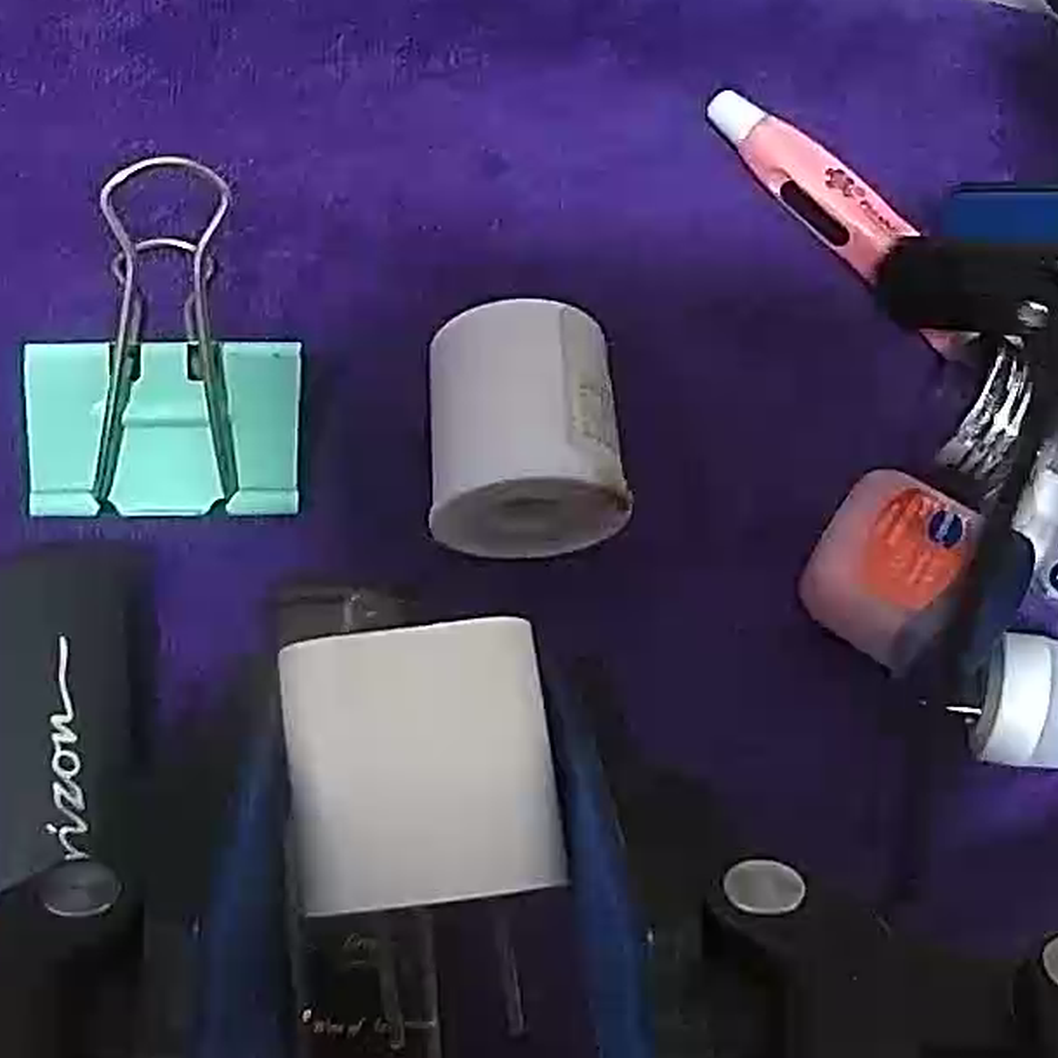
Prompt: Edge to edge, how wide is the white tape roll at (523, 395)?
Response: Roughly 27 mm

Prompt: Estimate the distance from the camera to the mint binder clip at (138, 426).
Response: Roughly 153 mm

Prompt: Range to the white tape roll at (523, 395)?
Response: Roughly 154 mm

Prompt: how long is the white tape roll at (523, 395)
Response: Roughly 40 mm

